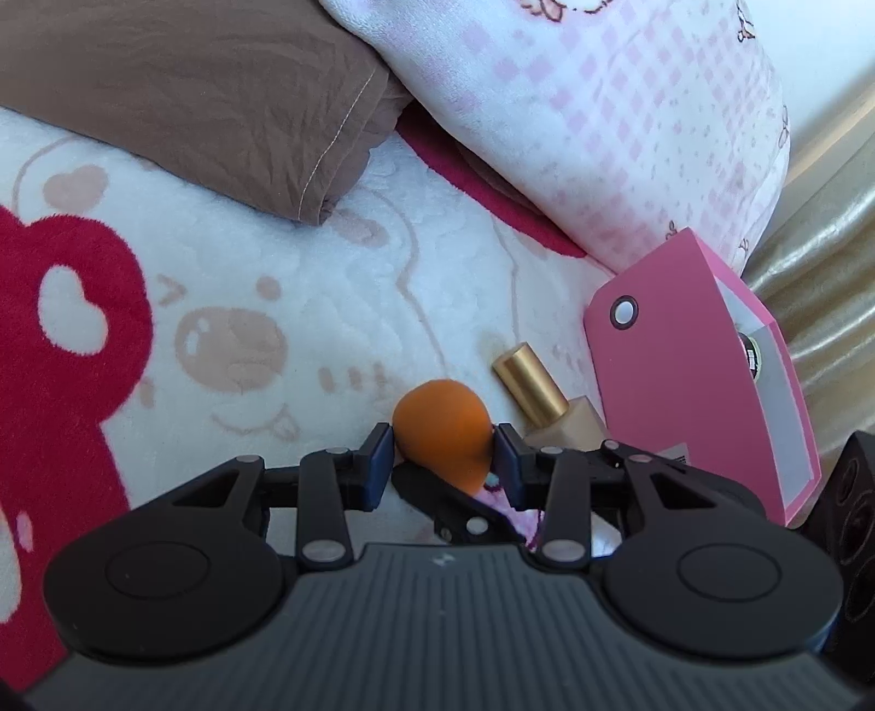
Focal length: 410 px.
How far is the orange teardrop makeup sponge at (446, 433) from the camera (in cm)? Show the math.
Physical size ≈ 3.3 cm
Edge pixels: (426, 468), (471, 390)
Apparent size = √((471 - 426)² + (468 - 390)²) = 90 px
Depth = focal length × physical size / apparent size = 410 × 3.3 / 90 = 15.0 cm
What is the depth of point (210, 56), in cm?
12.7
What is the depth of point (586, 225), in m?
0.30
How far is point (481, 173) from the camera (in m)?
0.29
